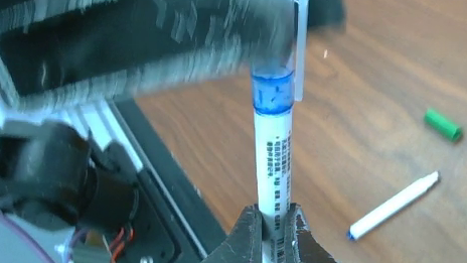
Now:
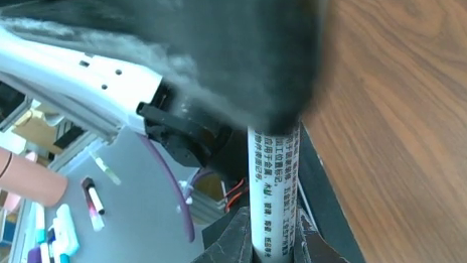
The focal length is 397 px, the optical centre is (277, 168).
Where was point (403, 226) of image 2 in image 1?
hidden
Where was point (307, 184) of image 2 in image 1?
[191, 217]
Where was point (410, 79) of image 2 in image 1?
hidden
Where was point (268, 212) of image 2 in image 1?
moved
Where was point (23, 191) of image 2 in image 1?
out of view
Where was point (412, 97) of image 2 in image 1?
hidden
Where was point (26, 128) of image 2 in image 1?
out of view
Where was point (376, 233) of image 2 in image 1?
hidden
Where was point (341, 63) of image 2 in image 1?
[199, 91]
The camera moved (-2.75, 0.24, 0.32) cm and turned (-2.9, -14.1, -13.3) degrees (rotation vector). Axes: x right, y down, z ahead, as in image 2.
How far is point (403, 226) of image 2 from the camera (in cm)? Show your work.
In image 1: hidden, so can't triangulate
Depth ≈ 33.6 cm
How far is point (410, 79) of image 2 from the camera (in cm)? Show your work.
In image 1: hidden, so can't triangulate
Depth ≈ 40.2 cm
